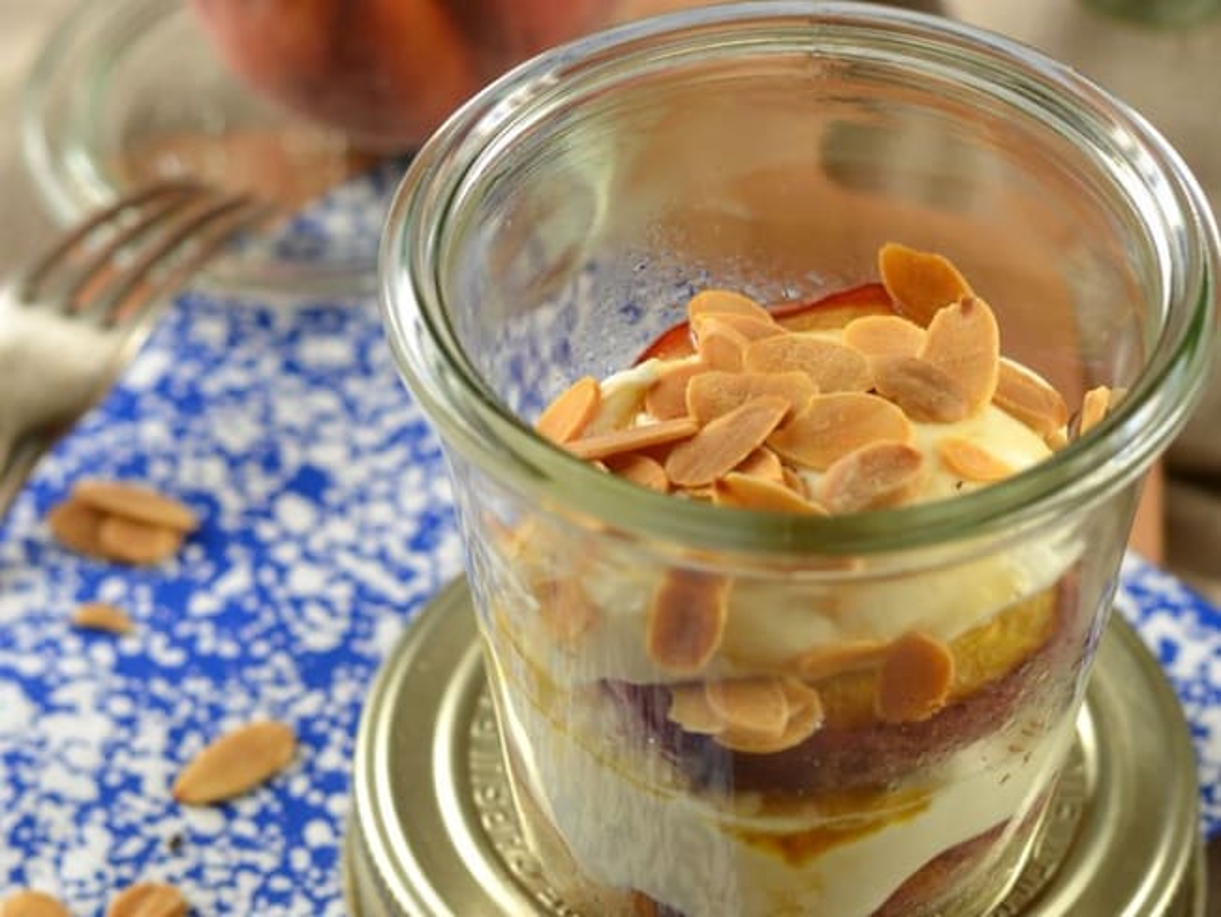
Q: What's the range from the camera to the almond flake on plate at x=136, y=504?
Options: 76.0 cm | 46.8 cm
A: 46.8 cm
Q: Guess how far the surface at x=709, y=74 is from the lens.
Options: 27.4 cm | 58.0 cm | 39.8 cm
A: 39.8 cm
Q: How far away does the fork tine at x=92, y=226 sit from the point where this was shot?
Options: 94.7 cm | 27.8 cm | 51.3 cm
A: 51.3 cm
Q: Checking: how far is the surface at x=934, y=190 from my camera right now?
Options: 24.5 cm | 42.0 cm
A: 42.0 cm
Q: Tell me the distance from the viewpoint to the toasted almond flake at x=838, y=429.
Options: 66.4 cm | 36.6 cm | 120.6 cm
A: 36.6 cm
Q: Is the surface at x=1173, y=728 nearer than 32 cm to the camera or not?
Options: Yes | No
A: No
